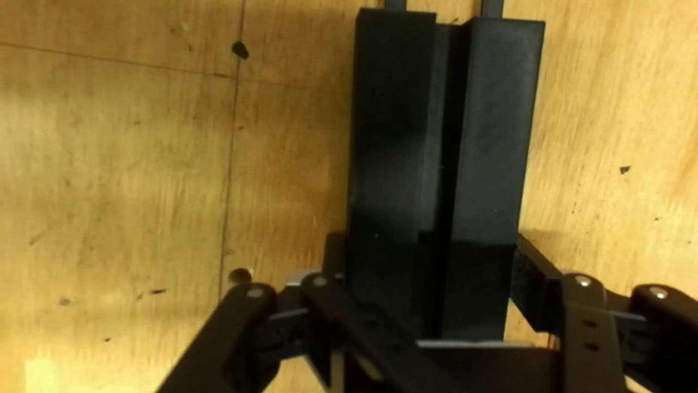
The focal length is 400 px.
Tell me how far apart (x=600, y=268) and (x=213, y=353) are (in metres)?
0.167

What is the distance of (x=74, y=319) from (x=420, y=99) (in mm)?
163

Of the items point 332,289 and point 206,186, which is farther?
point 206,186

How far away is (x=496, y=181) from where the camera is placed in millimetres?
142

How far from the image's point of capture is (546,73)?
159 mm

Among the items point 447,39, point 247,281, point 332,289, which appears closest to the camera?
point 332,289

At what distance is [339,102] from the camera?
0.156 m

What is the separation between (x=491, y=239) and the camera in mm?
147

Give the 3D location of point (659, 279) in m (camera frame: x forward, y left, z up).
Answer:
(0.182, -0.140, -0.037)

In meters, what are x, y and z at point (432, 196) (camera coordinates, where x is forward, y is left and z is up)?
(0.150, -0.030, 0.001)

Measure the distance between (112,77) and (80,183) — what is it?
42mm

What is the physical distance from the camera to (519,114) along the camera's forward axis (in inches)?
5.41

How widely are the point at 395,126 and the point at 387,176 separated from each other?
1.7 centimetres

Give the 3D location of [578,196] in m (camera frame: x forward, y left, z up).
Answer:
(0.171, -0.097, 0.001)

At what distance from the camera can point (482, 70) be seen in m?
0.133

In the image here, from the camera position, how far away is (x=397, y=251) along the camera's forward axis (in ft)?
0.477

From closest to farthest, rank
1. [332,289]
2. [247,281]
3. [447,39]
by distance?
[332,289], [447,39], [247,281]

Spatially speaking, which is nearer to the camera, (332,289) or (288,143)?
(332,289)

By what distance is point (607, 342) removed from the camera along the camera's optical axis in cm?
8.8

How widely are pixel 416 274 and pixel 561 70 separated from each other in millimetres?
100

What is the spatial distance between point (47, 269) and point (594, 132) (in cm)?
22.9

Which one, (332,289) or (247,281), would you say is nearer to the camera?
(332,289)

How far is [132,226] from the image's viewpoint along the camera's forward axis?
159 mm
